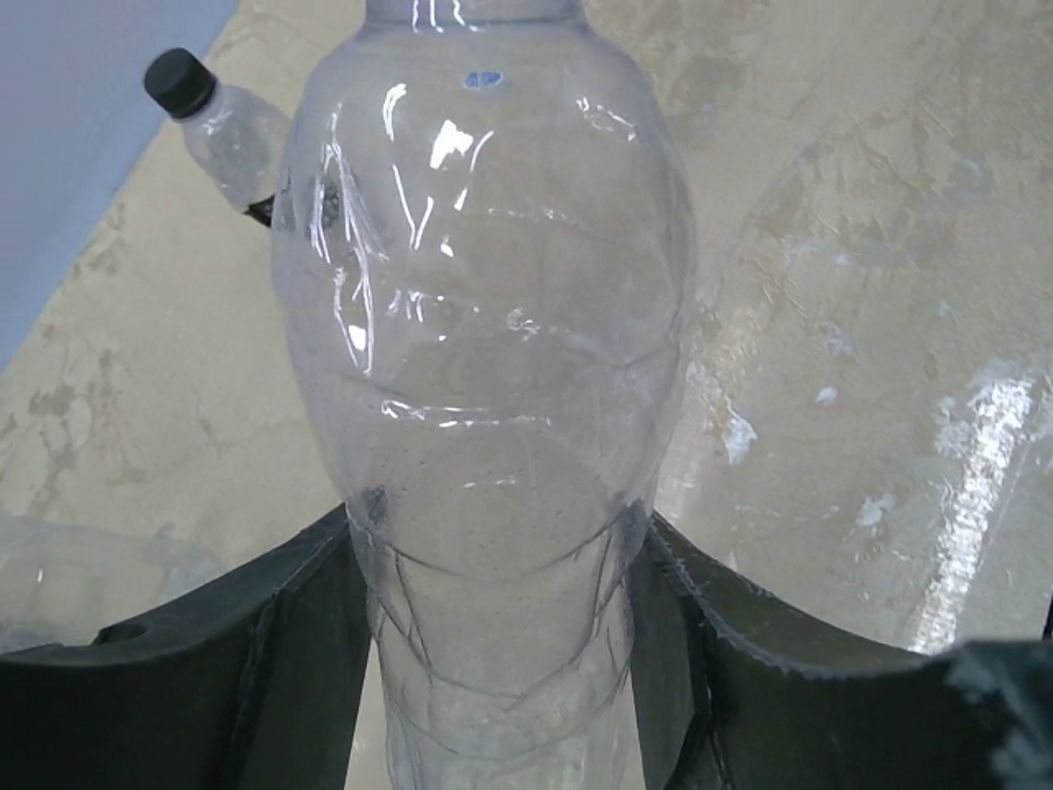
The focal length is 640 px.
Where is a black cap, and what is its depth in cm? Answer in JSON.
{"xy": [181, 83], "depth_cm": 30.8}
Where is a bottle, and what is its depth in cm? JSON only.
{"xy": [236, 132], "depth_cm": 33.6}
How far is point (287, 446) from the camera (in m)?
0.41
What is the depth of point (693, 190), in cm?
37.7
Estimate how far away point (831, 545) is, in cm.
29.2
